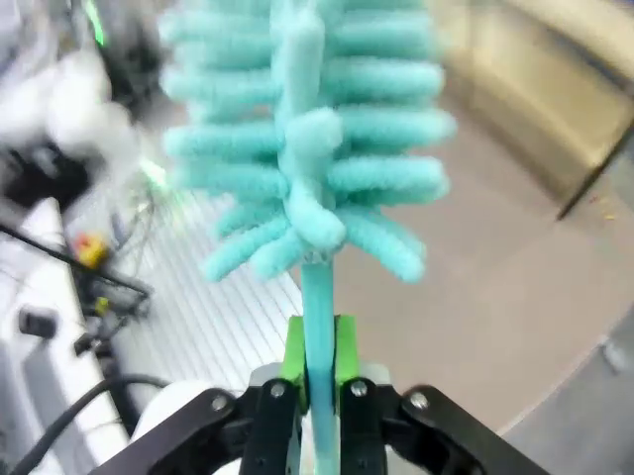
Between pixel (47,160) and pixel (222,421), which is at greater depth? Pixel (47,160).
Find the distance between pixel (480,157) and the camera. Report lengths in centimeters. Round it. About 60cm.
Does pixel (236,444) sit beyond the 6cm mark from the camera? Yes.
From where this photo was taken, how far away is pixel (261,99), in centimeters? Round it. About 9cm.
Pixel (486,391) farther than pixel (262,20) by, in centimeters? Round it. About 39cm.
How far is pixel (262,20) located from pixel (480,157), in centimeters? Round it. About 62cm.
